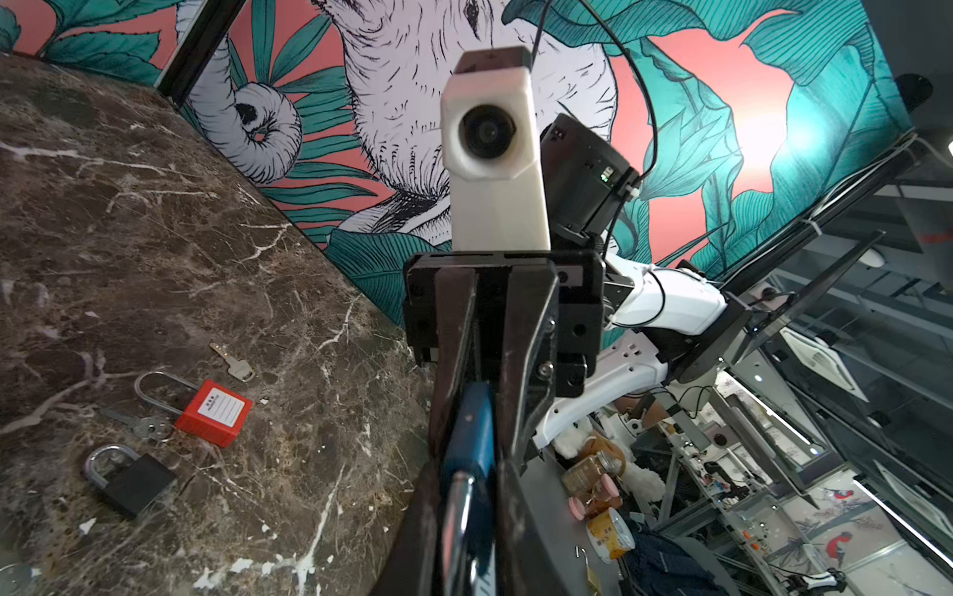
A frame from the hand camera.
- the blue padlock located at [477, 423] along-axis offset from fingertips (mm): 7
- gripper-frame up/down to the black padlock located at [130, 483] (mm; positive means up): -131
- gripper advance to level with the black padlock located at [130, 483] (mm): 93
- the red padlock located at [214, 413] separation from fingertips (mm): 302
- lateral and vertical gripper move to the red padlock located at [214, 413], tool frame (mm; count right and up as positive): [-218, -136]
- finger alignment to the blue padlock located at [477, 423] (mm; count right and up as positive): [+4, +13]
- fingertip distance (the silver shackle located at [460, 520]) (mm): 25
